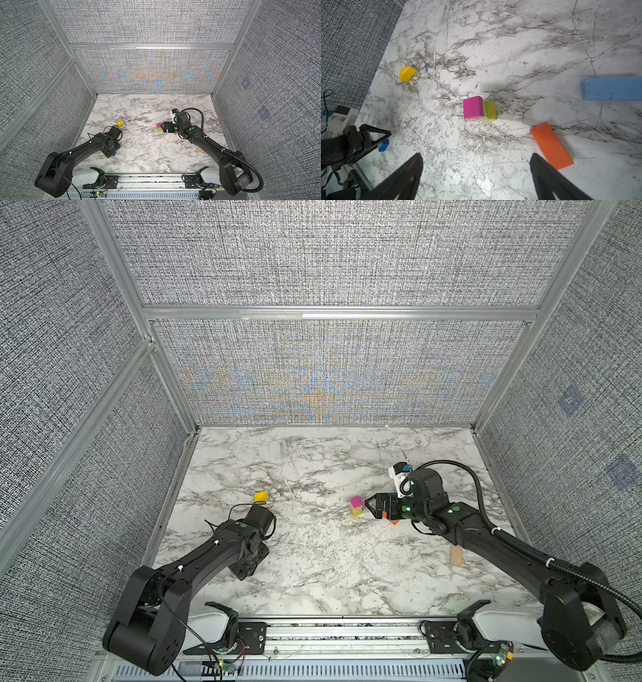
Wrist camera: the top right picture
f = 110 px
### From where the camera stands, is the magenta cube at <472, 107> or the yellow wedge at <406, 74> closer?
magenta cube

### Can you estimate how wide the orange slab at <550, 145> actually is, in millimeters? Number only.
30

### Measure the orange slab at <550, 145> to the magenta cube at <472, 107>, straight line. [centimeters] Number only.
12.9

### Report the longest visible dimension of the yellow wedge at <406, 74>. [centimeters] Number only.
5.7

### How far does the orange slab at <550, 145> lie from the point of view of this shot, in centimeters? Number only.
16.8

